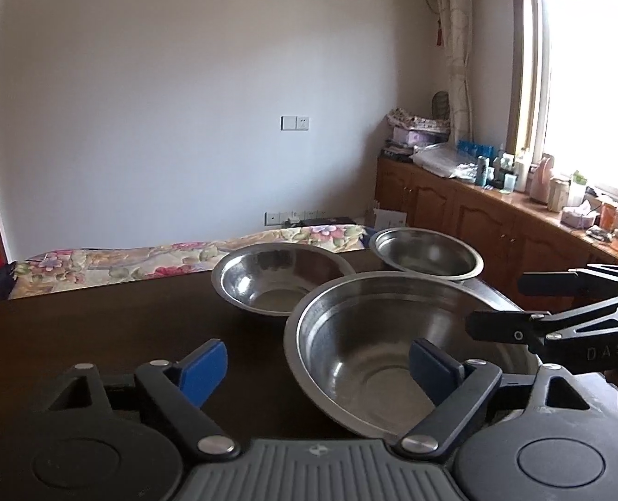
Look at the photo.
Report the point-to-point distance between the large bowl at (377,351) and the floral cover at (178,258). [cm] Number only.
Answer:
106
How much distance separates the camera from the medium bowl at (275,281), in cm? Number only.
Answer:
36
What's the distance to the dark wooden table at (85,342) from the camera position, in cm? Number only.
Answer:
26
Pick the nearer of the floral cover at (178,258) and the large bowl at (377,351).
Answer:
large bowl
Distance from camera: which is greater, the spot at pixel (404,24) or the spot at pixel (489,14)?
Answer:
spot at pixel (404,24)
